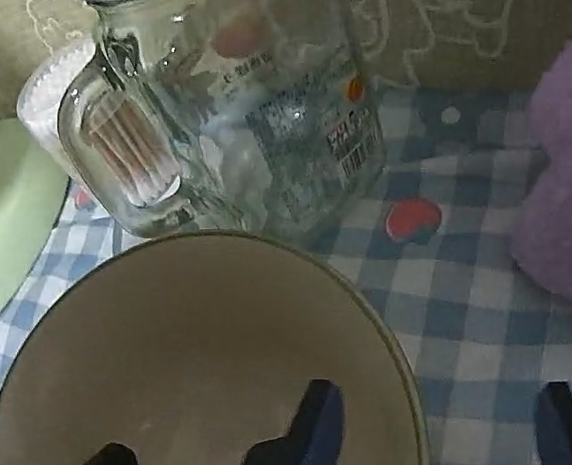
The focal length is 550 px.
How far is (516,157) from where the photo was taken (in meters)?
0.209

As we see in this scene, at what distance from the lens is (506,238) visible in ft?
0.629

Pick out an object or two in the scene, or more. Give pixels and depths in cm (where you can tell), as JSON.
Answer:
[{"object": "beige bowl", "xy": [194, 360], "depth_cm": 15.7}, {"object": "glass jar", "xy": [239, 112]}]

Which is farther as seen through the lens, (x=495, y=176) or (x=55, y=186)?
(x=55, y=186)

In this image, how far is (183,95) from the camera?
0.156 meters

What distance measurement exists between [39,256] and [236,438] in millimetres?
181

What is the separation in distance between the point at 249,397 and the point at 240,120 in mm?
81

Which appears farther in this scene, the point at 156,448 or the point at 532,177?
the point at 532,177

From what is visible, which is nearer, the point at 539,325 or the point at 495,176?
the point at 539,325

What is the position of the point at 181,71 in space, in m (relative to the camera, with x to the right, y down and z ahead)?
(-0.031, -0.045, 0.149)

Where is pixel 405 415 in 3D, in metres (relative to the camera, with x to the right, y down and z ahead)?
(0.023, 0.037, 0.105)

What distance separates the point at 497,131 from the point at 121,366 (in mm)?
175

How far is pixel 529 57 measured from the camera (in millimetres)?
207

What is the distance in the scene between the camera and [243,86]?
15.5 cm

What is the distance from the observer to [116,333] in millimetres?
157

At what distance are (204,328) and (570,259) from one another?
0.361 feet

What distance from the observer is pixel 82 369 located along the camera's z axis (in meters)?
0.155

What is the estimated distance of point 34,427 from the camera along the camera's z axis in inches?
5.69
